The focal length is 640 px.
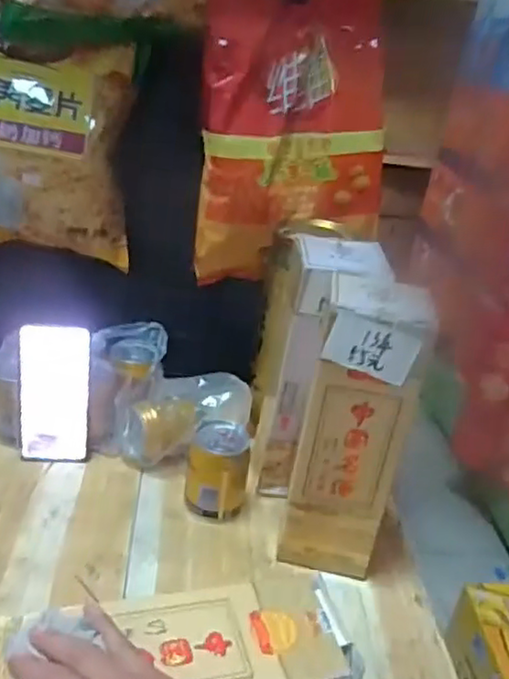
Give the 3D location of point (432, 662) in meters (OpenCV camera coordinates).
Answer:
(0.156, 0.283, 0.564)

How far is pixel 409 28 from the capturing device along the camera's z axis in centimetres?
220.8

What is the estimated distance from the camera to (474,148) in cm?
193.5

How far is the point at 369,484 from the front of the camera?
585mm

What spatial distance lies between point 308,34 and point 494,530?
1238 millimetres

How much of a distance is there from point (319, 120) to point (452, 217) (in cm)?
139.1

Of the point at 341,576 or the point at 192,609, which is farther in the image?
the point at 341,576

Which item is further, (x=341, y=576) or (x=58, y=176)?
(x=58, y=176)

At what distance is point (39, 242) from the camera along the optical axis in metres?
0.78

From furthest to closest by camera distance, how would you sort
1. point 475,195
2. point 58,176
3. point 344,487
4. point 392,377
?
point 475,195 → point 58,176 → point 344,487 → point 392,377

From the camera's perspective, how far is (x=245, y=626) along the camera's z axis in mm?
462

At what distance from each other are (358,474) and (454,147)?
1710 mm

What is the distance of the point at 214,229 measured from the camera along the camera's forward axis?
79.4 centimetres

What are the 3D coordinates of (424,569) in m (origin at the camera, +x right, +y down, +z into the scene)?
(0.438, 0.595, 1.663)

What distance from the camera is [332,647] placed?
1.489ft

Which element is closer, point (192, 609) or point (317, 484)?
point (192, 609)

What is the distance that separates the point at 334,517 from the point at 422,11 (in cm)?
205.6

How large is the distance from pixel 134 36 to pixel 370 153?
309 mm

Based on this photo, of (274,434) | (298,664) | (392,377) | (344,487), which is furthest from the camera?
(274,434)

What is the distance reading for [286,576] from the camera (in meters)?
0.63

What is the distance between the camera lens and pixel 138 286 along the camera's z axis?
0.85 metres

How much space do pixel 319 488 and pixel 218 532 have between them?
0.436 ft

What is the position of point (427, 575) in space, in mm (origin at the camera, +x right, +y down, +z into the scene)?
(443, 607, 1658)
